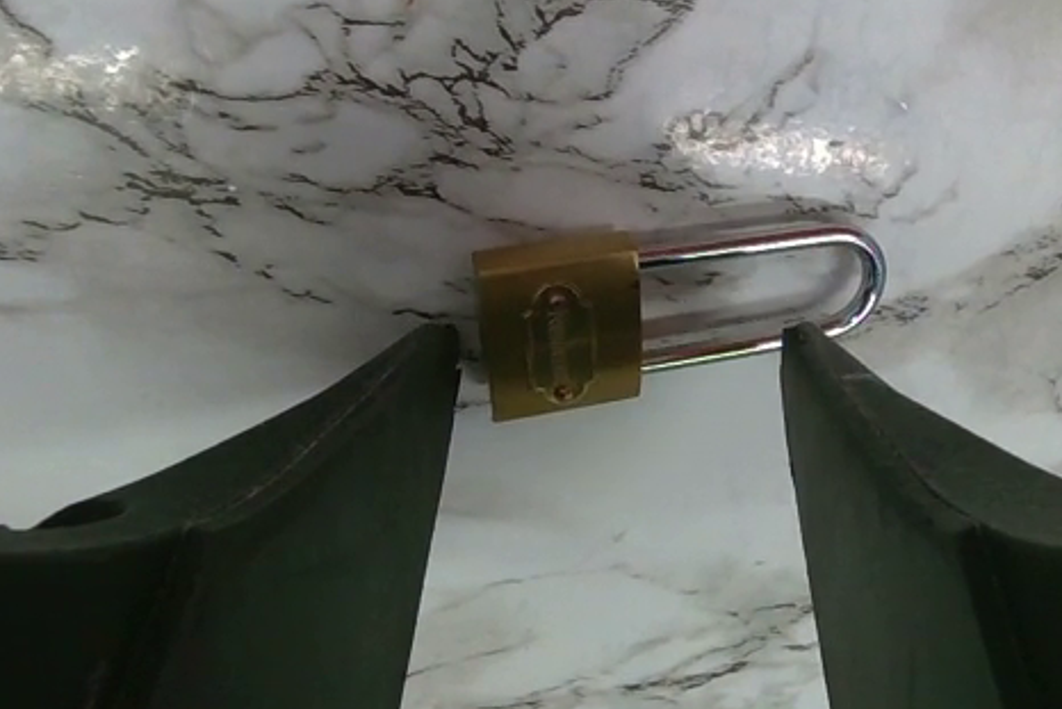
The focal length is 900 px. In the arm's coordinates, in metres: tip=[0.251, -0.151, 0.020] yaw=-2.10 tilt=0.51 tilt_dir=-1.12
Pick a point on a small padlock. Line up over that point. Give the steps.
Small padlock: pixel (564, 345)
Where the gripper would land: (613, 338)
Error right in the image ≈ -0.008 m
Error up in the image ≈ 0.000 m
Image right, in the arm's axes = (cos(yaw), sin(yaw)) = (cos(-2.10), sin(-2.10)) = (-0.505, -0.863)
Image up, in the arm's axes = (-sin(yaw), cos(yaw)) = (0.863, -0.505)
Move = error right × image right + error up × image up = -0.008 × (-0.505, -0.863) + 0.000 × (0.863, -0.505) = (0.004, 0.007) m
Target = tip + move = (0.251, -0.151) + (0.004, 0.007) = (0.255, -0.144) m
Distance to move = √(0.004² + 0.007²) = 0.008 m
Already lined up (within 0.02 m)? 0.008 < 0.02, so yes
